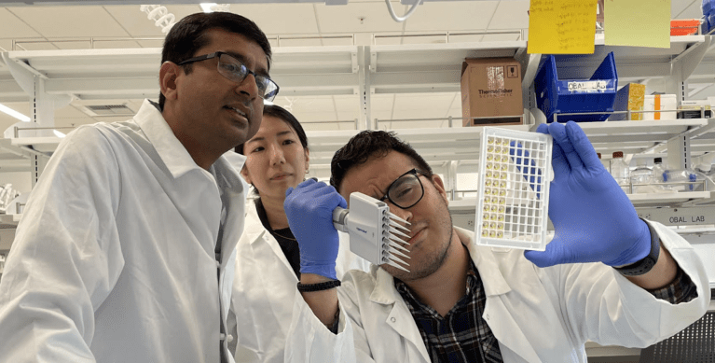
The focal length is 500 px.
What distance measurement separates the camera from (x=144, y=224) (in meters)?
1.06

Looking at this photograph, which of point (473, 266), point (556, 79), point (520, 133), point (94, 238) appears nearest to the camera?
point (94, 238)

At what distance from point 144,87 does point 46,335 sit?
98.1 inches

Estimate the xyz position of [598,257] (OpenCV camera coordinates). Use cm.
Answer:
(51, 16, 106)

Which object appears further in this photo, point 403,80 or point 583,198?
point 403,80

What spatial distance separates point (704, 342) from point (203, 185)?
6.87ft

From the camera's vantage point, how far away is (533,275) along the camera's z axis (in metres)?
1.46

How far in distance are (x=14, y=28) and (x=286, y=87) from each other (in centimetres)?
386

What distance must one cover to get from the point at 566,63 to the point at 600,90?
1.06ft

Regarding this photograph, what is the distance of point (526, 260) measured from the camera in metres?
1.49

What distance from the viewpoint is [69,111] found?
780cm

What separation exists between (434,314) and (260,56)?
87cm

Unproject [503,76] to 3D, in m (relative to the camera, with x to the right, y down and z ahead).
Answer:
(0.79, -0.56, 2.70)

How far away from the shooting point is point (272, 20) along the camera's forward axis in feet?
16.7

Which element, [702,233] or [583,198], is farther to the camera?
[702,233]

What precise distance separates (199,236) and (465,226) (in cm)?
204

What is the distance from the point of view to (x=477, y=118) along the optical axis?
2668mm

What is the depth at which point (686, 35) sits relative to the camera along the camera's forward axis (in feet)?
8.96

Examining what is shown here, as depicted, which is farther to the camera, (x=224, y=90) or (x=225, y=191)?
(x=225, y=191)

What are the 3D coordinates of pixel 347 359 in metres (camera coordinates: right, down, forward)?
(-0.03, 0.44, 1.23)

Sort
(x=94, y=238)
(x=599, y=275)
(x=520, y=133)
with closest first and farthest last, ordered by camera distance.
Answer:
(x=94, y=238) → (x=520, y=133) → (x=599, y=275)

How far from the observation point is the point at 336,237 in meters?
1.20

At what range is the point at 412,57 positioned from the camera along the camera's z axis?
2855mm
